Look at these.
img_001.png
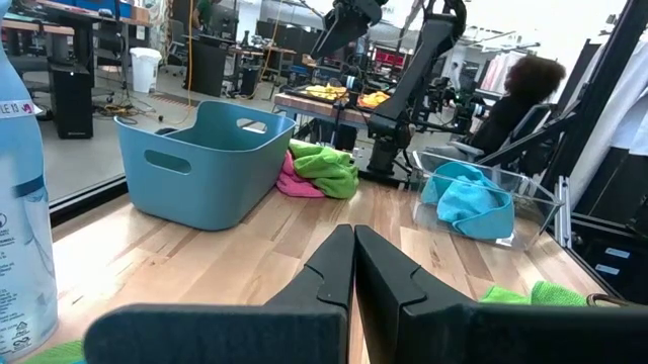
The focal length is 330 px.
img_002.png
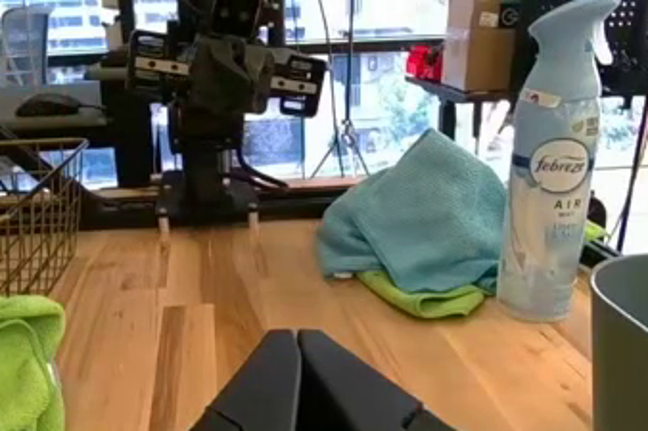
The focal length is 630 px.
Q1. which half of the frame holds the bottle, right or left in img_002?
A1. Right

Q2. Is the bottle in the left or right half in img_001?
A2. Left

